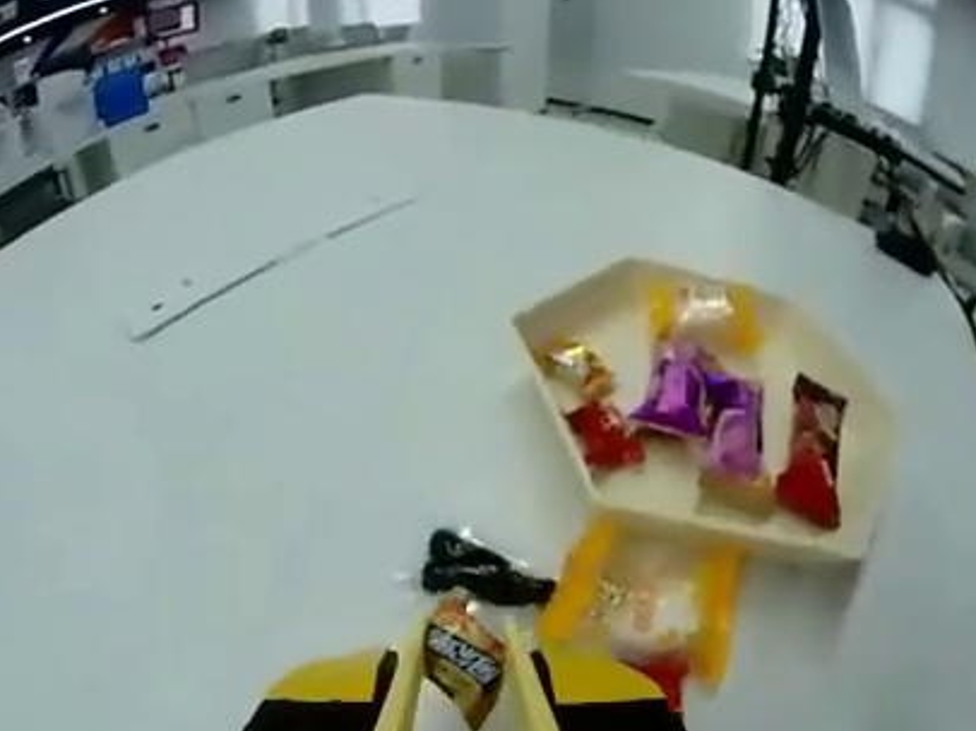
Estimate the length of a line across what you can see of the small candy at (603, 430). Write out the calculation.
Physical span ≈ 3.1 cm
Edge pixels: (590, 402), (619, 465)
Apparent span = √((619 − 590)² + (465 − 402)²) = 69 px
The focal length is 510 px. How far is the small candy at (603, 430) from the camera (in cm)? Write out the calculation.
Distance from the camera = focal length × physical span / apparent span = 510 × 3.1 / 69 = 22.9 cm
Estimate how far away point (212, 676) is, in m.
0.161
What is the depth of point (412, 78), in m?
2.453
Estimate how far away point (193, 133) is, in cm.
170.8
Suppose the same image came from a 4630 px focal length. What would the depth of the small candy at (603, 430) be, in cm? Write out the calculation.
Distance from the camera = focal length × physical span / apparent span = 4630 × 3.1 / 69 = 208.0 cm
